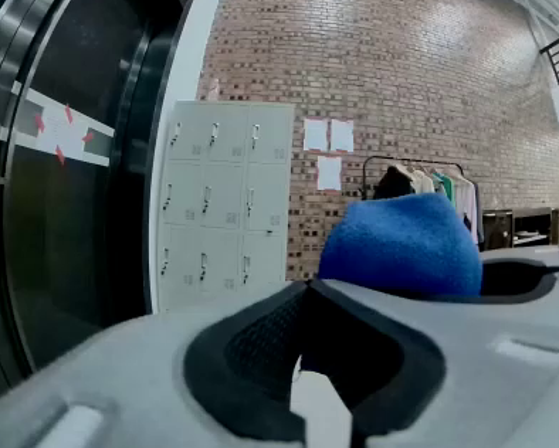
How distant is pixel (x=317, y=139) from pixel (x=315, y=20)? (in feet) Format: JSON
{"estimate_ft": 4.7}
how far is it pixel (x=443, y=253) to pixel (x=284, y=274)
(in feet) Format: JSON
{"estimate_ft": 4.4}
Need the camera-distance difference: pixel (x=315, y=20) minus pixel (x=260, y=108). (in feet) Format: JSON
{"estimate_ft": 0.9}
How much distance separates the camera from pixel (x=443, y=253)? (in feet) Format: JSON
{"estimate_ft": 0.3}
Quick sanity check: pixel (x=284, y=274) more than 7.3 ft out from the camera? Format: JSON
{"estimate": false}
Say the depth of pixel (x=126, y=163). (in feet) Format: JSON
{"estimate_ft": 4.1}
What depth does the camera see pixel (x=441, y=57) at? (in feet) Format: JSON
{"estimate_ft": 5.0}
